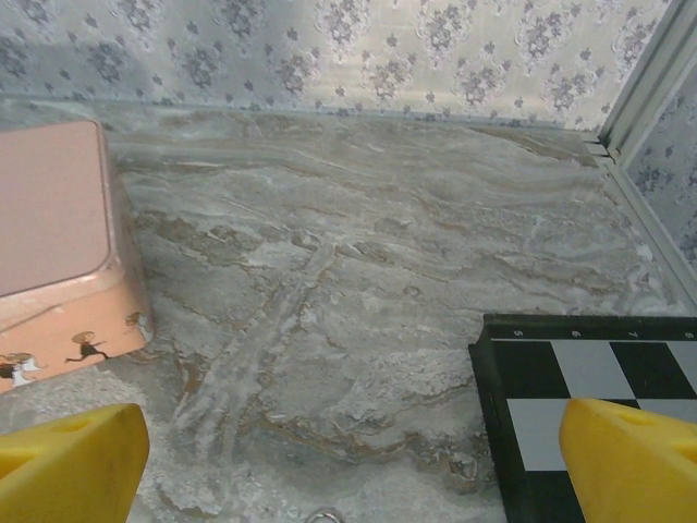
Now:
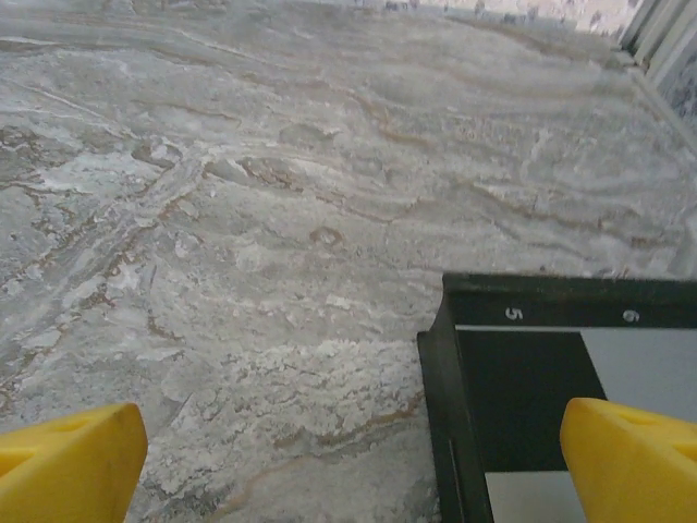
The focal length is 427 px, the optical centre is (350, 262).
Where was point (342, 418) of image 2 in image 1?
[434, 387]
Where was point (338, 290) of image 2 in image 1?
[422, 322]
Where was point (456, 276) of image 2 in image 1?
[490, 315]
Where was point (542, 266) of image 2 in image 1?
[537, 306]
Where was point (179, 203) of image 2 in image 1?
[326, 272]
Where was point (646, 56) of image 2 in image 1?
[617, 146]
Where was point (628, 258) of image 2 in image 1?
[589, 301]
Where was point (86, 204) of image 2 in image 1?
[275, 274]
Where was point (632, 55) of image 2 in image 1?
[606, 147]
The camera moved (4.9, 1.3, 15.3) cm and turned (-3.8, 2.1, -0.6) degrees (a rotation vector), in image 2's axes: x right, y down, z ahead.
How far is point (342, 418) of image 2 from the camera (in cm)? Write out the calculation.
In image 1: (434, 387)
Lens distortion: small
With the camera's turn undone = (434, 387) rotated by (3.8, -2.1, 0.6) degrees = (415, 357)
Disparity in x = 415 − 342 = 73 px
Pixels from centre = 415 − 350 = 65 px
Depth = (focal length × move right − pixels from centre × move ahead) ÷ disparity = (427 × 4.9 − 65 × 15.3) ÷ 73 = (2092.3 − 994.5) ÷ 73 = 1097.8 ÷ 73 = 15.0 cm
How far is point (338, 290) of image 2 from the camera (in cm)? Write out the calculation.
In image 1: (422, 322)
Lens distortion: small
With the camera's turn undone = (422, 322) rotated by (3.8, -2.1, 0.6) degrees = (405, 294)
Disparity in x = 405 − 338 = 67 px
Pixels from centre = 405 − 350 = 55 px
Depth = (focal length × move right − pixels from centre × move ahead) ÷ disparity = (427 × 4.9 − 55 × 15.3) ÷ 67 = (2092.3 − 841.5) ÷ 67 = 1250.8 ÷ 67 = 18.7 cm
